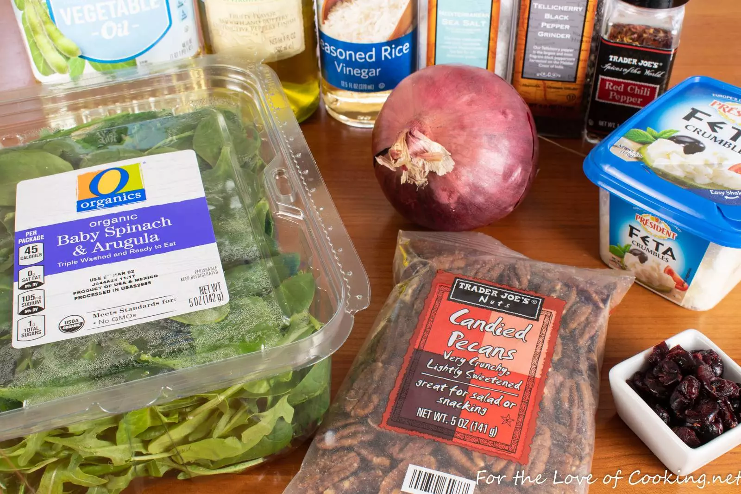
Operator: I'd like to know the width of the red onion. Give it in cm.
Robot: 9.2 cm
Operator: Distance of the red onion from the lens in cm?
Robot: 60.4 cm
